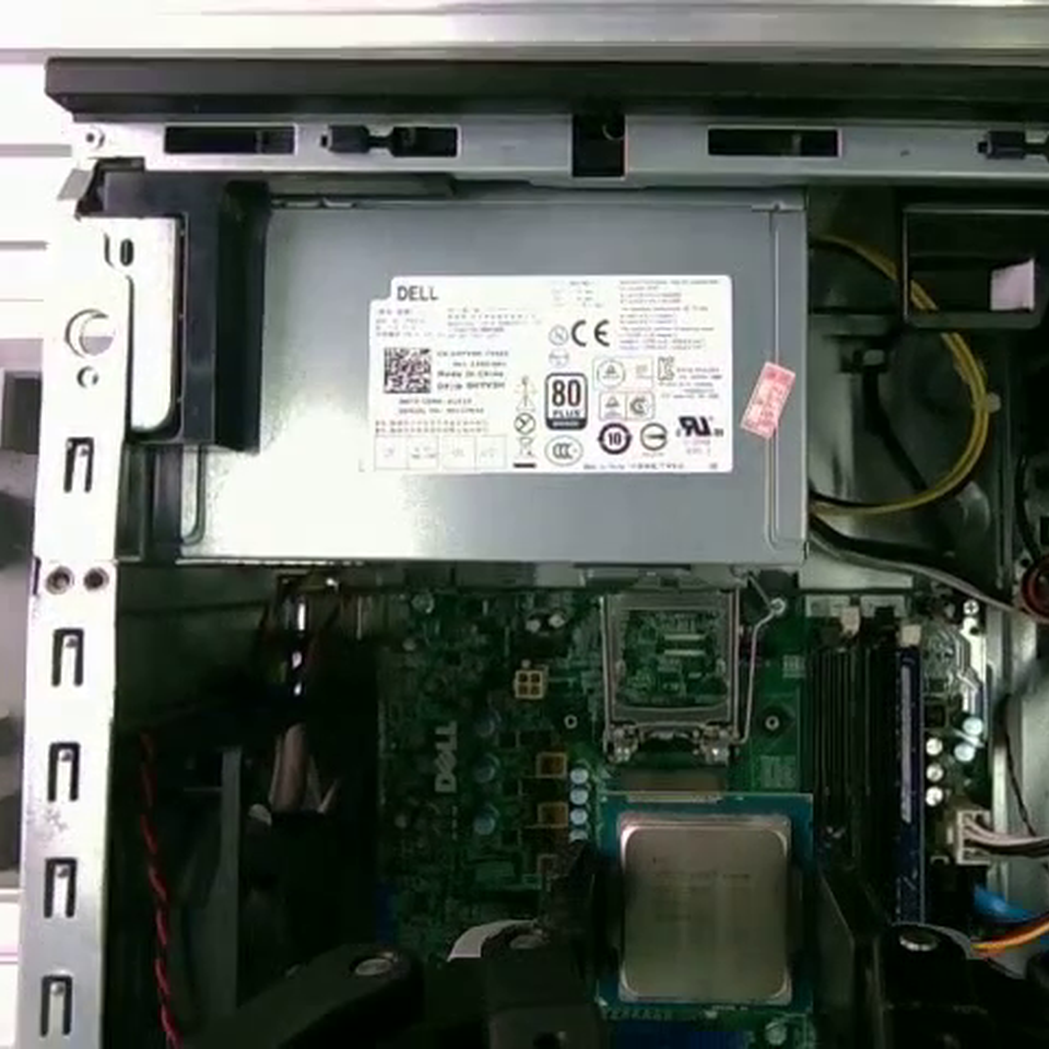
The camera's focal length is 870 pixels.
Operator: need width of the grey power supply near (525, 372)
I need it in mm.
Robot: Approximately 79 mm.
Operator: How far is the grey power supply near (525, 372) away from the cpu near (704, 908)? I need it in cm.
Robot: Around 11.1 cm.
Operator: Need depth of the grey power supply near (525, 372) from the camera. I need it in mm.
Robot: About 184 mm from the camera.
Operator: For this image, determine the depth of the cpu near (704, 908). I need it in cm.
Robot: Estimated at 14.5 cm.
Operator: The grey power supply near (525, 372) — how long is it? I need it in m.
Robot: That's around 0.115 m.
